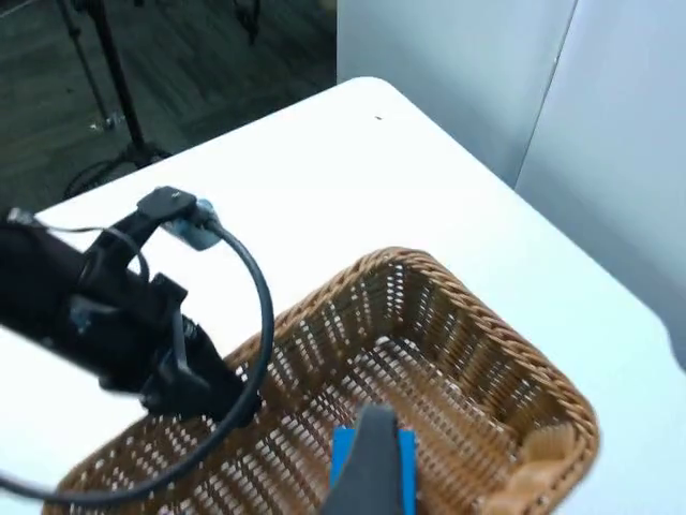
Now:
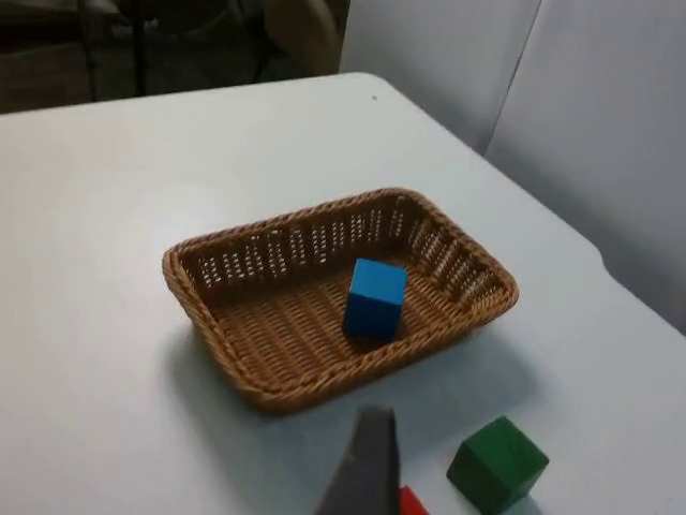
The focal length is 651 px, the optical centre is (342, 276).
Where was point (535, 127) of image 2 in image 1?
[580, 151]
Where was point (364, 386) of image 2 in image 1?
out of view
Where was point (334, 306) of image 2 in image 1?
hidden
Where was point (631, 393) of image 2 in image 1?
out of view
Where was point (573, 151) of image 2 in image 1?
[630, 187]
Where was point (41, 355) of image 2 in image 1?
out of view
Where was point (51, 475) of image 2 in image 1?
out of view
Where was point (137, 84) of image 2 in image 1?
[119, 86]
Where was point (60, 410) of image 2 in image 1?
out of view
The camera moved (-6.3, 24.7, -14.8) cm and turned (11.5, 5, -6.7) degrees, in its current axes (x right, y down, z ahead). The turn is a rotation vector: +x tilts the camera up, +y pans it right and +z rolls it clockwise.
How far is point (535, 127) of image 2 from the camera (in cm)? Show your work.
Same point in image 1: (580, 151)
Lens distortion: small
With the camera's turn undone = (580, 151) rotated by (-11.5, -5, 6.7) degrees = (519, 309)
Disparity in y = 309 - 127 = 182 px
Pixels from centre = 309 - 276 = 33 px
Depth = (focal length * move down - pixels from centre * move ahead) / disparity = (651 * 24.7 - 33 * (-14.8)) / 182 = (16079.7 - (-488.4)) / 182 = 16568.1 / 182 = 91.0 cm
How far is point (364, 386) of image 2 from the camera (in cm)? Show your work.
Same point in image 1: out of view, so can't triangulate
Depth ~ 58.8 cm
